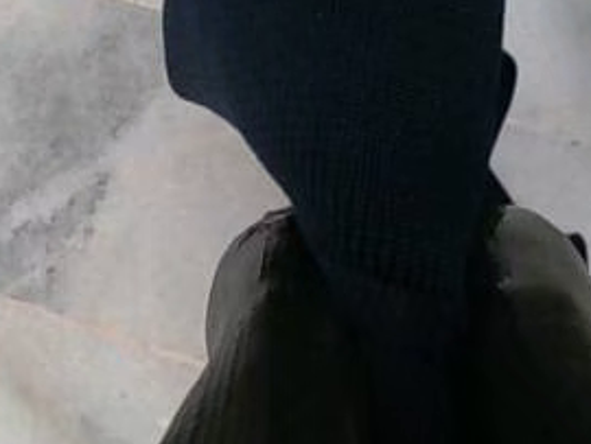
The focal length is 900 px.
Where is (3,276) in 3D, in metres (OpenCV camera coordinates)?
(-0.222, 0.041, 0.682)

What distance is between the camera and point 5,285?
0.682 metres

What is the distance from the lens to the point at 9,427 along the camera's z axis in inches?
26.80

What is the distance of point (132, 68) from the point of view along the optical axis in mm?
666

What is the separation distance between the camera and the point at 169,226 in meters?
0.663

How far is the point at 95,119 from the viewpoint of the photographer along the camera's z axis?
67.0cm

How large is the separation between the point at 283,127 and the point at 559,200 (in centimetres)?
57.7

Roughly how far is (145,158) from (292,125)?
0.603 metres

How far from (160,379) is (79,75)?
0.777 feet

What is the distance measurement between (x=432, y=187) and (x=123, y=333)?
24.39 inches

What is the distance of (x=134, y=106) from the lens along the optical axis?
66.6 centimetres

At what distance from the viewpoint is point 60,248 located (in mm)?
675

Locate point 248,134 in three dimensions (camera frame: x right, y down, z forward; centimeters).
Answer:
(-0.4, -0.8, 7.9)

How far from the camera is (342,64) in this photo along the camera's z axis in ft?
0.241

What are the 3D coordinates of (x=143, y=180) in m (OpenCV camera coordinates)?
(-0.114, -0.031, 0.666)

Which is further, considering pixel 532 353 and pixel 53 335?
pixel 53 335

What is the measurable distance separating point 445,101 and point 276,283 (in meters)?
0.021

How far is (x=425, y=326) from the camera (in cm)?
6.8

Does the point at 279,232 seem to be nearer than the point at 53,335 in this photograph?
Yes

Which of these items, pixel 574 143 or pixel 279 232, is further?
pixel 574 143
